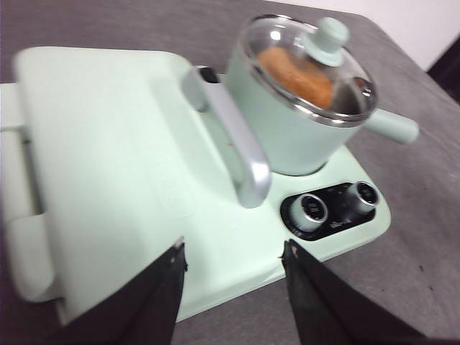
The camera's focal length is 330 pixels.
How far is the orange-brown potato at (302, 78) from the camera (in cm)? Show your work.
Physical size ≈ 8.9 cm
Endpoints: (258, 55), (333, 95)
Size in the image = √((333 - 258)² + (95 - 55)²) = 85 px
Depth = focal length · physical size / size in the image = 330 · 8.9 / 85 = 34.6 cm
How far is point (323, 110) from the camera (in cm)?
28.9
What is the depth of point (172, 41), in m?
0.522
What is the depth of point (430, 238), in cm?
47.2
